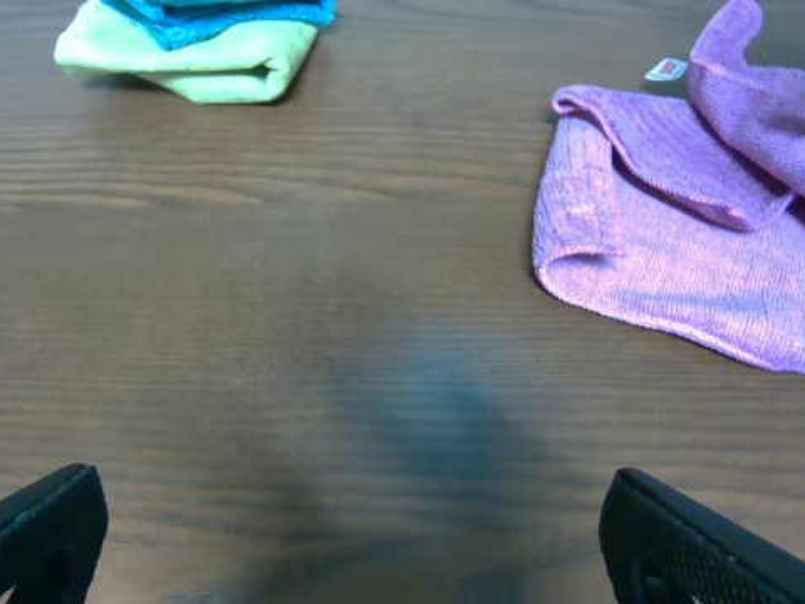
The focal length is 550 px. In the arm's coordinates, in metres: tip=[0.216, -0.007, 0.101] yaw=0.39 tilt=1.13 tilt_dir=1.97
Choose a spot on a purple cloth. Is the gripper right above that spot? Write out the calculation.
Purple cloth: pixel (706, 215)
Where the gripper would land: below the image
Offset right in the image: about 0.190 m
Offset up in the image: about 0.184 m
Image right, in the arm's axes = (cos(yaw), sin(yaw)) = (cos(0.39), sin(0.39)) = (0.925, 0.380)
Image up, in the arm's axes = (-sin(yaw), cos(yaw)) = (-0.380, 0.925)
Move = offset right * image right + offset up * image up = 0.190 * (0.925, 0.380) + 0.184 * (-0.380, 0.925) = (0.106, 0.242) m
New position = tip + move = (0.216, -0.007) + (0.106, 0.242) = (0.322, 0.235) m
Distance to move = sqrt(0.106^2 + 0.242^2) = 0.264 m
Lined up (within 0.02 m)? 0.264 >= 0.02, so no
